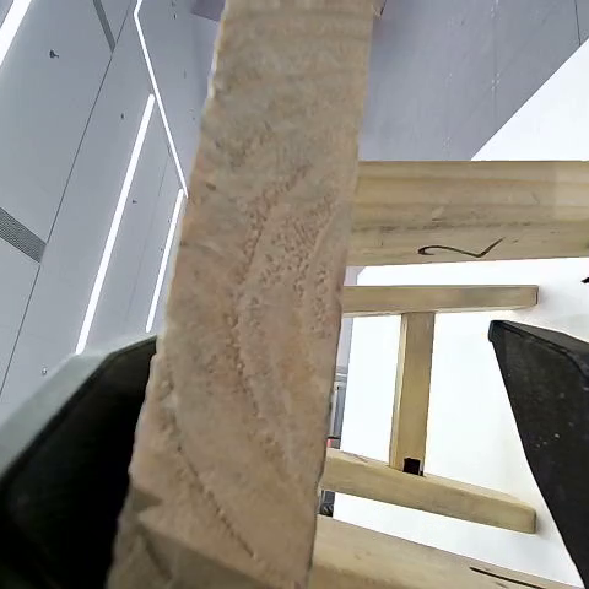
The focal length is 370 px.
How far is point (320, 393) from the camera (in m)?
0.069
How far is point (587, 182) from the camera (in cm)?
10.8
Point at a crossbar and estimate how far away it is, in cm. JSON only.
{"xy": [436, 490], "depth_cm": 25.3}
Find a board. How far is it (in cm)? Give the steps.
Position in the image: (264, 282)
Endpoints: (171, 284), (340, 308)
Apparent size = √((340 - 171)² + (308 - 284)²) = 171 px
Physical size ≈ 3.1 cm
Distance from the camera = focal length × physical size / apparent size = 370 × 3.1 / 171 = 6.7 cm
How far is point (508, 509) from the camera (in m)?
0.262
